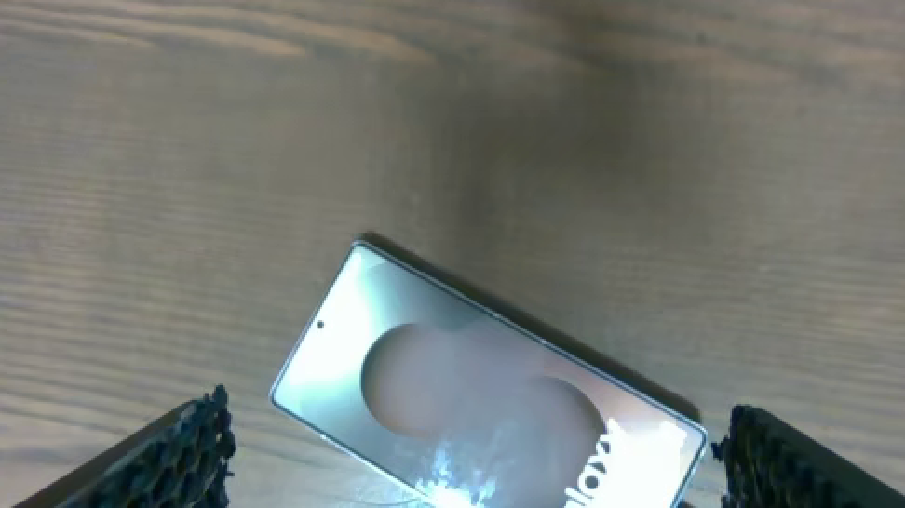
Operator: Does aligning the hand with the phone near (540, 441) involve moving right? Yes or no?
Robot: yes
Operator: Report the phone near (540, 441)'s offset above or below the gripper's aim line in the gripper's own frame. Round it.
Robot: down by 5 in
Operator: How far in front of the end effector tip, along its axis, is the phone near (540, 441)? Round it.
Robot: roughly 4 in
